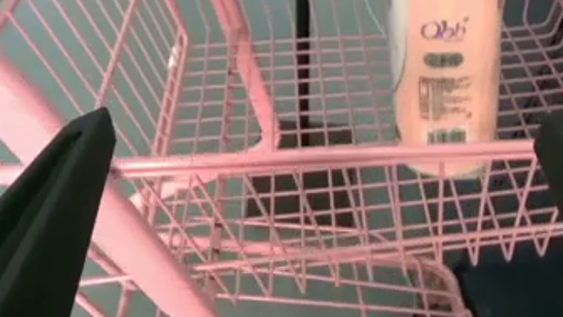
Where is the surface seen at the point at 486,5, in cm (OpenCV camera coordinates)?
(12.8, -9.5, 34.2)

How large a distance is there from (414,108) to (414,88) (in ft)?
0.060

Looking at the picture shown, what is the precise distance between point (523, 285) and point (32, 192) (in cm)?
90.3

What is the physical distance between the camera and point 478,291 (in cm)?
87.1

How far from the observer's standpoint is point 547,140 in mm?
127

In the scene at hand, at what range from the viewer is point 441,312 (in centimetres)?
87.2

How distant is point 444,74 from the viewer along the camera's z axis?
1.233 feet

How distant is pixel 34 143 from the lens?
23.9cm

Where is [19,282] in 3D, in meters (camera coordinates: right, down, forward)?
(-0.040, 0.019, 0.085)

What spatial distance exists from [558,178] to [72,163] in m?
0.103

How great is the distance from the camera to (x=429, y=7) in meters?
0.344

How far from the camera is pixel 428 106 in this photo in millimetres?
400

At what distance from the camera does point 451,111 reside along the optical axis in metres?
0.399

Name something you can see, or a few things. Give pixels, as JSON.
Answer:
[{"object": "cart", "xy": [305, 158]}]
